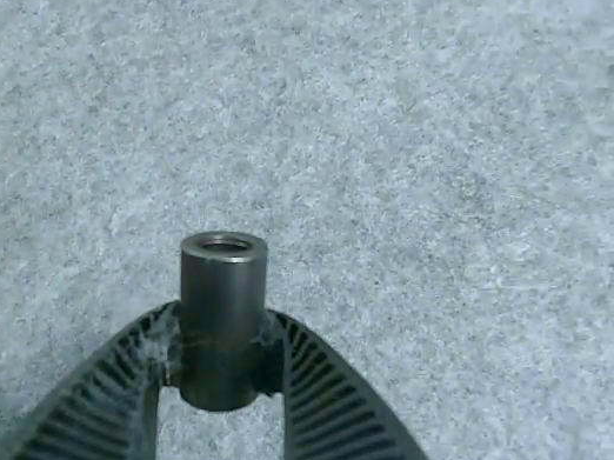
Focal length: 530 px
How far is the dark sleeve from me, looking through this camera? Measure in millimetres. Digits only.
106
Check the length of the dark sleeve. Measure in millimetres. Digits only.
38
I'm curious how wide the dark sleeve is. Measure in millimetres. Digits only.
18
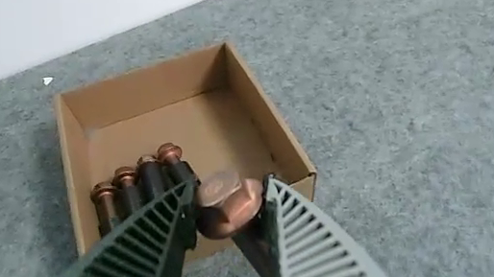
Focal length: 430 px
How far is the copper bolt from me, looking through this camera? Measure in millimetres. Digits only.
123
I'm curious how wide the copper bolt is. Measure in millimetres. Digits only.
18
